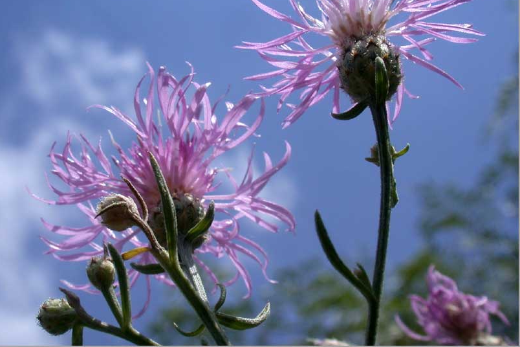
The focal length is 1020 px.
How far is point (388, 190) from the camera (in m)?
0.175
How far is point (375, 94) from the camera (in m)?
0.191
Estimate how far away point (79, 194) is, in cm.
20.8
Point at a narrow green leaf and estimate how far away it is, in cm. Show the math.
Position in the image: (167, 210)
Edge pixels: (150, 152), (177, 263)
Apparent size = √((177 − 150)² + (263 − 152)²) = 114 px
True size ≈ 1.9 cm
Depth = focal length × true size / apparent size = 1020 × 1.9 / 114 = 17.0 cm
